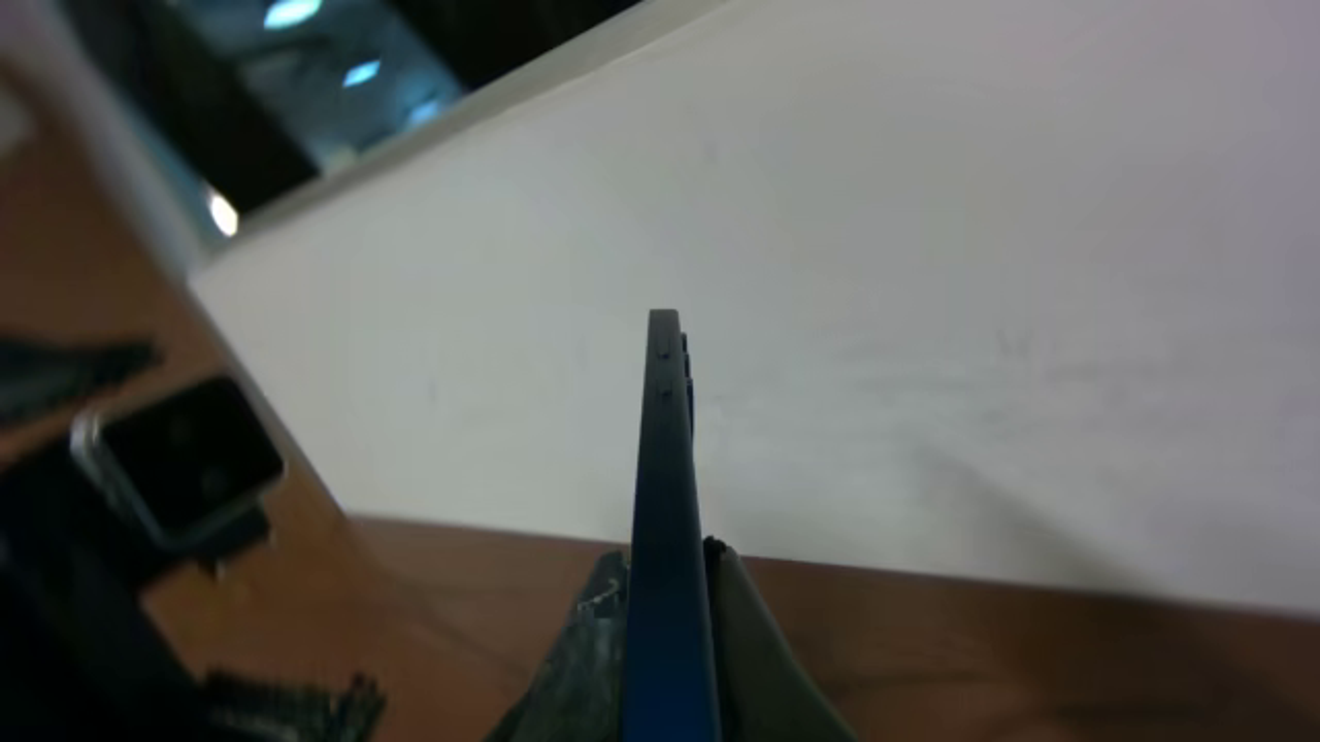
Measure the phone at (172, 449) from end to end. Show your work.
True span ≈ 4.3 cm
Endpoints: (145, 406), (222, 529)
Span in the image = √((222 − 145)² + (529 − 406)²) = 145 px
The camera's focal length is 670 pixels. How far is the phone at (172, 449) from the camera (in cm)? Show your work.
Depth = focal length × true span ÷ span in the image = 670 × 4.3 ÷ 145 = 19.9 cm
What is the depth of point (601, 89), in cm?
37.3
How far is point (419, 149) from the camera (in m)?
0.496
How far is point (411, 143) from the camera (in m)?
0.521
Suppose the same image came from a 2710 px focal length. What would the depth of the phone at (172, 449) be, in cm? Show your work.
Depth = focal length × true span ÷ span in the image = 2710 × 4.3 ÷ 145 = 80.4 cm
